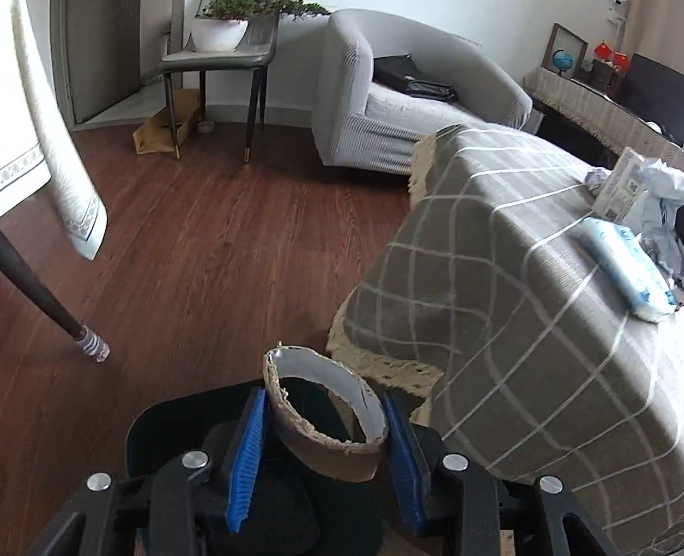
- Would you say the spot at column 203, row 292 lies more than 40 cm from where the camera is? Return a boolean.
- True
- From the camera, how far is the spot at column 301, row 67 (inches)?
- 53.0 in
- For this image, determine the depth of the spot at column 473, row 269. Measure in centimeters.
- 20.1 cm
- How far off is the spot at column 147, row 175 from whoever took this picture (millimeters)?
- 1082 mm
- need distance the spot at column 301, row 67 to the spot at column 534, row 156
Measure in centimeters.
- 140.9 cm
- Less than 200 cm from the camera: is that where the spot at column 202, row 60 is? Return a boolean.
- True
